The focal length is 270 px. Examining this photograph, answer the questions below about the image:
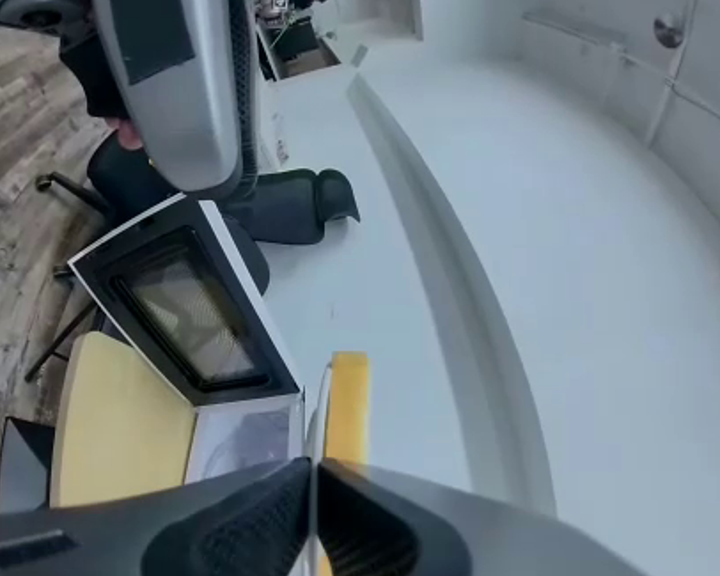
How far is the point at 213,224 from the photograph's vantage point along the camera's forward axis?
0.278 m

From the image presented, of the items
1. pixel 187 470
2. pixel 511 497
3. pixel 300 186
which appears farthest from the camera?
pixel 300 186

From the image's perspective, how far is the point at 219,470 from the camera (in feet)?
1.294

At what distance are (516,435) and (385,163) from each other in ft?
4.655

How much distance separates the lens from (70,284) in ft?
2.386

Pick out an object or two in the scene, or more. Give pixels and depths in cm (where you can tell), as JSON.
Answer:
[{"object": "plate", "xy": [316, 426]}, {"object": "toast", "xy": [350, 399], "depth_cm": 12.8}]

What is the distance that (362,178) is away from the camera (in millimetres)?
1439

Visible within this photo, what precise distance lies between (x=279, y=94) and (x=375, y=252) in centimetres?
261.1

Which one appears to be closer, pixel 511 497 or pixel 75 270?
pixel 75 270

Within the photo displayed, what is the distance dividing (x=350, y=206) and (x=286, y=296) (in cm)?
47.2

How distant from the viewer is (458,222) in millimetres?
981

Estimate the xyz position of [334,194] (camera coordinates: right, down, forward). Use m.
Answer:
(-0.105, -0.414, 1.162)

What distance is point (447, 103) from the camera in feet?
5.180

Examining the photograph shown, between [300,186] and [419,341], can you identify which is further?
[300,186]

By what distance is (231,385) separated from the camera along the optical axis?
0.430m

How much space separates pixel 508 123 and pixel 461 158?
55.3 cm

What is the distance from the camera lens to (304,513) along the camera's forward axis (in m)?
0.081

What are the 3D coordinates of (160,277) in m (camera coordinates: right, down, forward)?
(-0.269, -0.023, 0.307)
